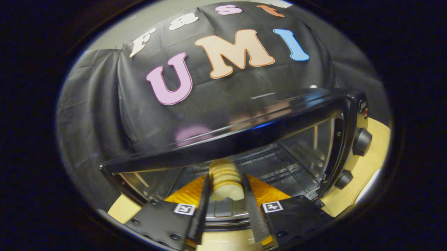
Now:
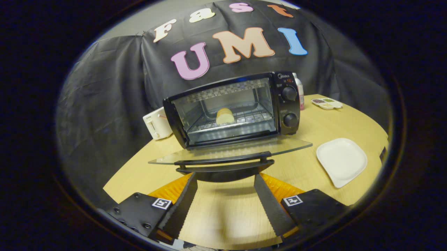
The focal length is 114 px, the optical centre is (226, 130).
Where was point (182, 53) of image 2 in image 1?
[159, 70]
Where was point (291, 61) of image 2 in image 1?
[294, 69]
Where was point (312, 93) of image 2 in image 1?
hidden
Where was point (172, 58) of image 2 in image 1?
[148, 77]
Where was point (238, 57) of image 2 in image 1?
[229, 69]
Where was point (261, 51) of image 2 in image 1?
[258, 58]
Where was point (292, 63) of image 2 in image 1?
[295, 71]
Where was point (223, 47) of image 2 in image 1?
[209, 57]
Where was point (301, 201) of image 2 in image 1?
on the gripper
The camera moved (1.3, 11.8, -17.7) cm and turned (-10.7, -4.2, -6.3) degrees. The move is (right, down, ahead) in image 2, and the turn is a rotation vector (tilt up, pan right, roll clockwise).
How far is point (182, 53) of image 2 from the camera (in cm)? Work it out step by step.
Match in image 1: (159, 70)
Lens distortion: too large to triangulate
Estimated depth ≈ 60.5 cm
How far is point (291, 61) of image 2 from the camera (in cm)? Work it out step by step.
Match in image 1: (294, 69)
Lens distortion: too large to triangulate
Estimated depth ≈ 52.6 cm
